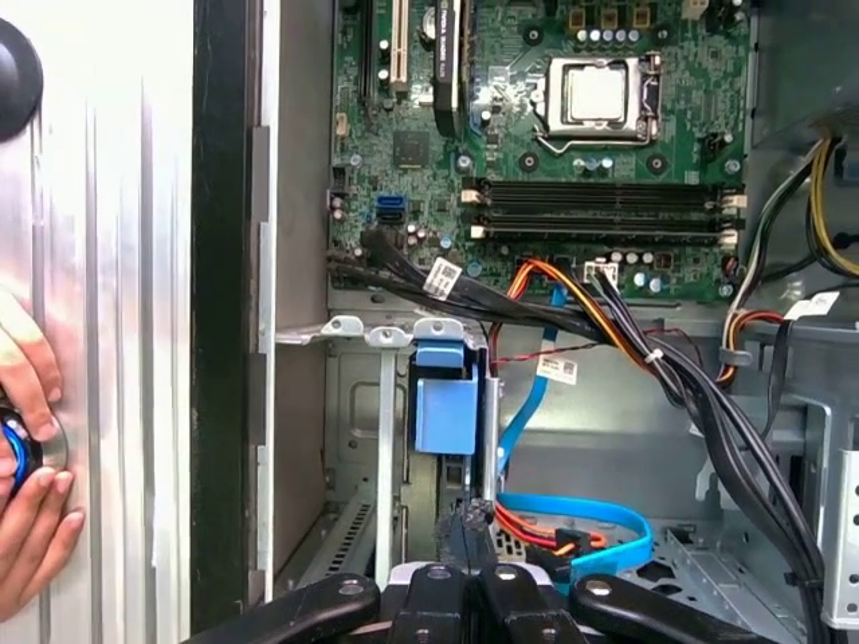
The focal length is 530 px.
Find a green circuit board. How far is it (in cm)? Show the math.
Location: (392, 150)
Opposite edges: (333, 137), (743, 153)
Size in pixels = √((743 − 333)² + (153 − 137)²) = 410 px
Real size ≈ 24.4 cm
Distance = focal length × real size ÷ size in pixels = 530 × 24.4 ÷ 410 = 31.5 cm
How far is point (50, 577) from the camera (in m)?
0.359
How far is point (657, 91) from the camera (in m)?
0.310
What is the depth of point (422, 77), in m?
0.319
